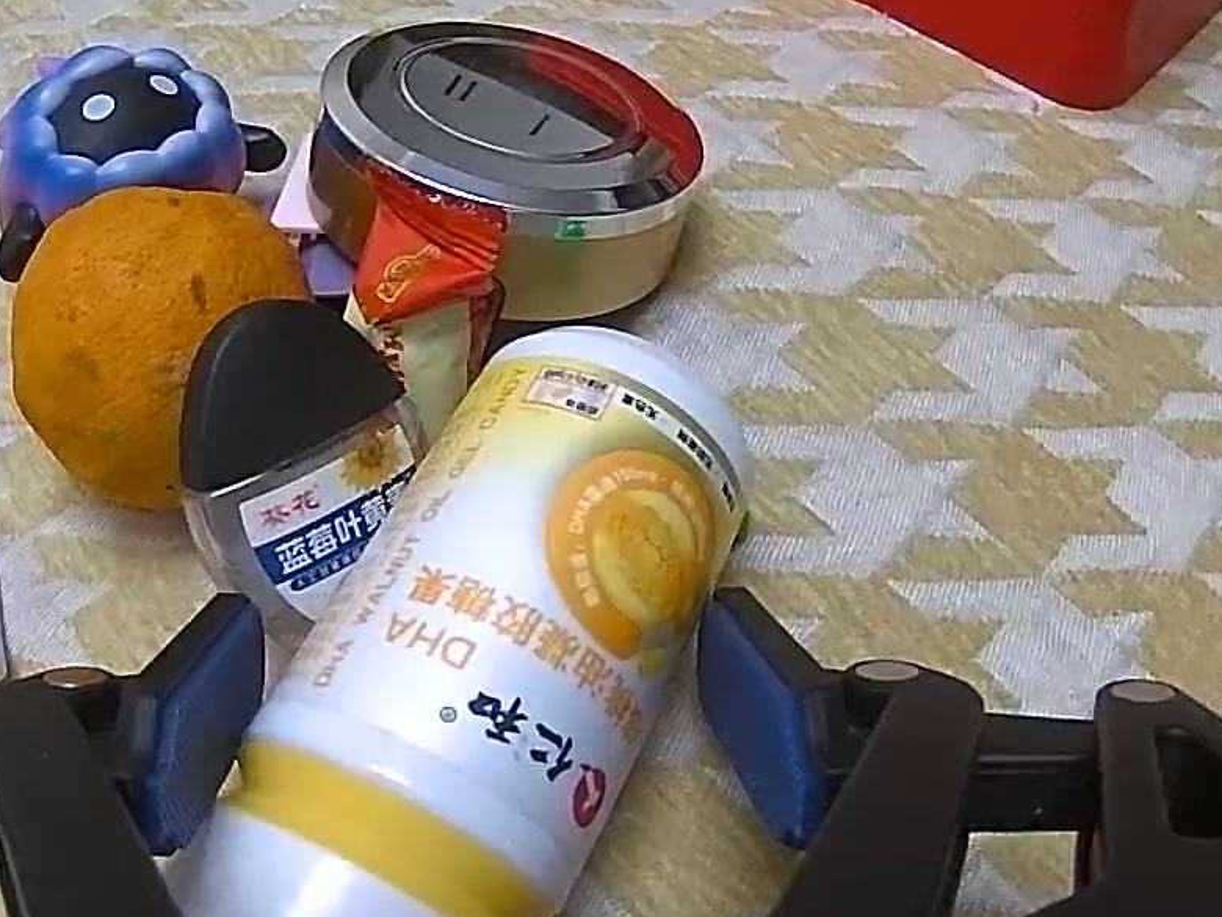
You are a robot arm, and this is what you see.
If this photo were flipped vertically, which side of the purple toy at pixel [133, 134] would the red wrapper at pixel [423, 251] appear on, left or right?
right
If a scanner swept across the photo starting from its left edge, which would it reach first, the purple toy at pixel [133, 134] or the red wrapper at pixel [423, 251]?
the purple toy
Which side of centre, right or left, is the only one the black cap at pixel [273, 391] is absent from?
right
Suppose the image is mirrored so that its top and bottom trade places. Is the black cap at pixel [273, 391] then on the right or left side?
left
